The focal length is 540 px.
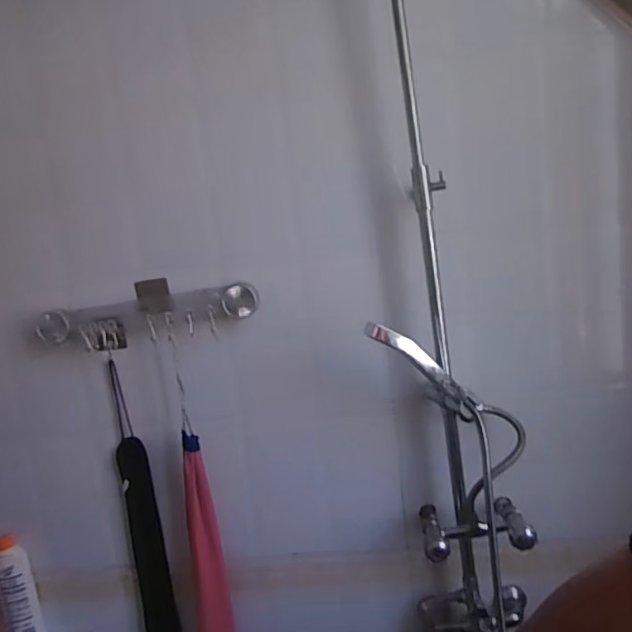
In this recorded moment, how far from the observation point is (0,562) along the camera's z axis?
102.8 cm

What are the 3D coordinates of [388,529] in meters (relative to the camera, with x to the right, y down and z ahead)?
(0.140, 0.414, 1.030)

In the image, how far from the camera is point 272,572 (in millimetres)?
1059

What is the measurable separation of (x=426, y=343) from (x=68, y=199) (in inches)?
27.99

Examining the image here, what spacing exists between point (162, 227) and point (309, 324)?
328 mm

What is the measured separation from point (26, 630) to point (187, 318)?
73.6 centimetres

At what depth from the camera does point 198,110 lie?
971mm

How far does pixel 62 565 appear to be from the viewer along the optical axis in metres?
1.09

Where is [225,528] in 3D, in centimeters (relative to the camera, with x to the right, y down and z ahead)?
(-17.4, 41.2, 102.4)

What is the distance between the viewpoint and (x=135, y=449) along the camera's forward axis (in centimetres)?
102.2

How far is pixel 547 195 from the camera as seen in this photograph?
95.1 cm

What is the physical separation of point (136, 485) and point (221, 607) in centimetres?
28.8

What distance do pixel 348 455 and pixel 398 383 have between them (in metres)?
0.17

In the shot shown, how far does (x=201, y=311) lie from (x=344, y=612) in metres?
0.67

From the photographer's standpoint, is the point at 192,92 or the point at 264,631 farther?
the point at 264,631

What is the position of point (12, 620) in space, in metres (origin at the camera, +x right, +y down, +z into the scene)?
(-0.611, 0.615, 1.055)

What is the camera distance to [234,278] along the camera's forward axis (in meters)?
0.99

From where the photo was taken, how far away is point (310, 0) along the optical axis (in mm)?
916

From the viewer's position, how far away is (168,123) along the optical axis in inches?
38.96

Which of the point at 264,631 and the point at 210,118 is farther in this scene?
the point at 264,631

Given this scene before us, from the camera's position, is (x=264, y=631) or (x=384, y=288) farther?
(x=264, y=631)
